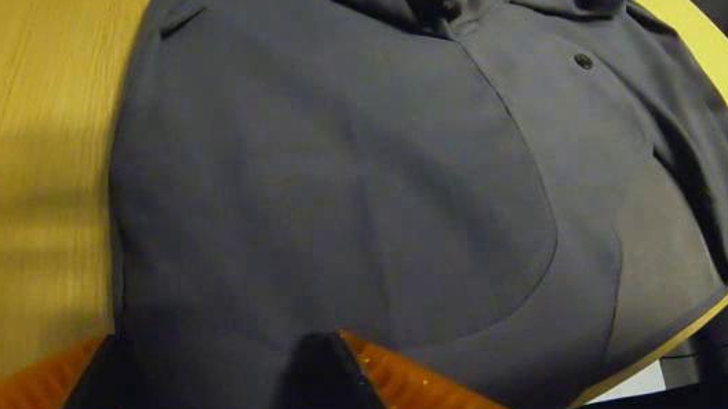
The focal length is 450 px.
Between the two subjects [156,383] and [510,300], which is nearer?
[156,383]

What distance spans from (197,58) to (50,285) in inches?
5.56

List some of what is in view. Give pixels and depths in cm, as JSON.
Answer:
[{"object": "dark grey button-front collared shirt", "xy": [335, 167], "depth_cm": 17.9}]

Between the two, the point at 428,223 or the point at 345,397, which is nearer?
the point at 345,397

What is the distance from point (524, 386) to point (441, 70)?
176mm

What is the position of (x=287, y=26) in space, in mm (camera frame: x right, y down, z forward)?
(-37, -110, 221)

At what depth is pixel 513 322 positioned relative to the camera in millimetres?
160

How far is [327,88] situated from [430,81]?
0.056 m

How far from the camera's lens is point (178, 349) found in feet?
0.408

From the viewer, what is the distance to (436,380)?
0.388ft

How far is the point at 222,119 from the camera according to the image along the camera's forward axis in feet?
0.586

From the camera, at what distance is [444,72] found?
0.227 m

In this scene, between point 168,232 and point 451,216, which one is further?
point 451,216

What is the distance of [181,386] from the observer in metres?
0.119

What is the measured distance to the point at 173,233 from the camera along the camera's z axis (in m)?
0.146

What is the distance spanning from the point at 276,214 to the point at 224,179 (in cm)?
2.6

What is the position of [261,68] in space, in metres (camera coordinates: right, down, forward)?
(-0.048, -0.075, 0.200)

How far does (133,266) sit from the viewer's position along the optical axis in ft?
0.445
